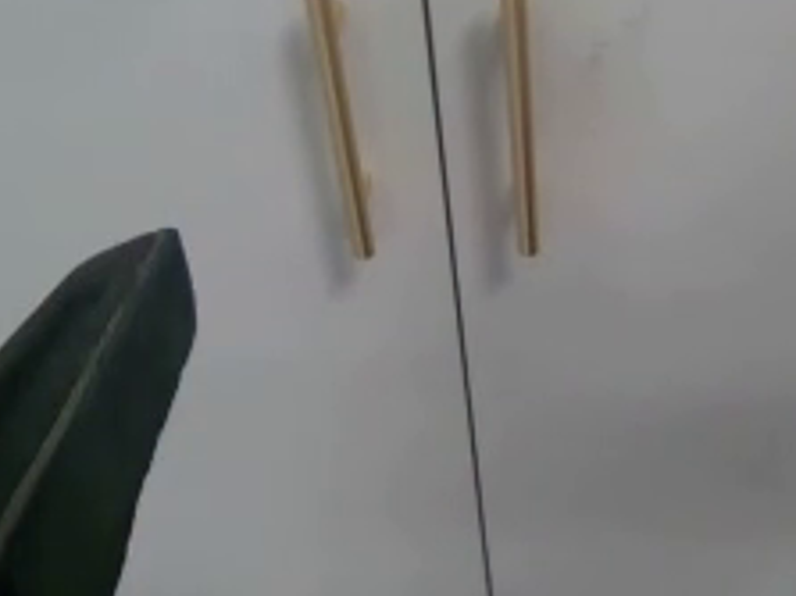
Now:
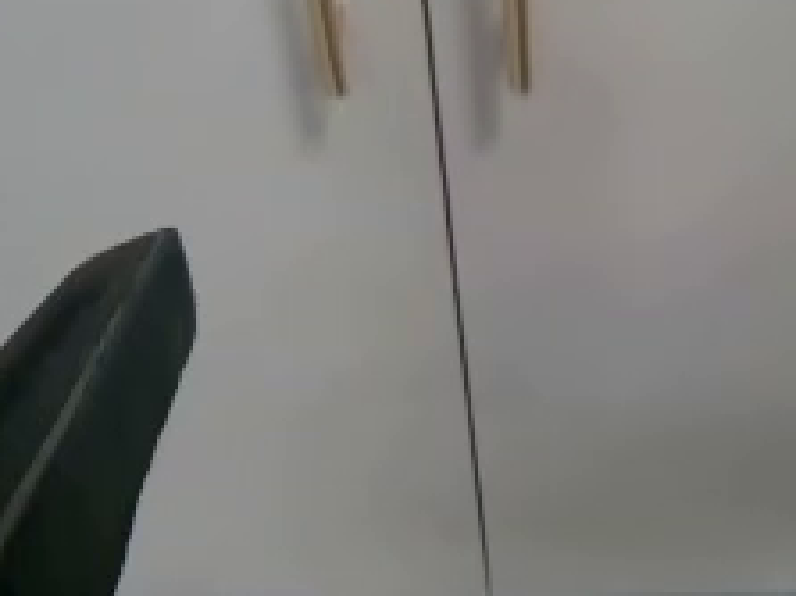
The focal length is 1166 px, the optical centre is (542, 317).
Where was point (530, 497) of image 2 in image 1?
[534, 575]
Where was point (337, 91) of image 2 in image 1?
[364, 247]
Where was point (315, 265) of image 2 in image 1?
[341, 384]
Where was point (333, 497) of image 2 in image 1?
[354, 576]
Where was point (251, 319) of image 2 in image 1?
[282, 428]
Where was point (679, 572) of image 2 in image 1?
out of view
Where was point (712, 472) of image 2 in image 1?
[702, 555]
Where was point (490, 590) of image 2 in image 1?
out of view
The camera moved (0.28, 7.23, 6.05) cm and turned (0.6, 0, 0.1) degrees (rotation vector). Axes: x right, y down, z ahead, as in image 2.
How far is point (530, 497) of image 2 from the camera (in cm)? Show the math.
In image 1: (534, 575)
Lens distortion: small
Corrected for the turn = (534, 575) rotated by (-0.6, 0, -0.1) degrees = (534, 588)
Disparity in y = 588 - 497 = 91 px
Pixels from centre = 588 - 317 = 271 px
Depth = (focal length · move down - pixels from centre · move ahead) / disparity = (1166 · 7.23 - 271 · 6.05) / 91 = (8430.18 - 1639.55) / 91 = 6790.63 / 91 = 74.6 cm
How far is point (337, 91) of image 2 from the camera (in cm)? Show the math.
In image 1: (364, 247)
Lens distortion: small
Corrected for the turn = (364, 247) rotated by (-0.6, 0, -0.1) degrees = (364, 260)
Disparity in y = 260 - 91 = 169 px
Pixels from centre = 260 - 317 = -57 px
Depth = (focal length · move down - pixels from centre · move ahead) / disparity = (1166 · 7.23 - (-57) · 6.05) / 169 = (8430.18 - (-344.85)) / 169 = 8775.03 / 169 = 51.9 cm
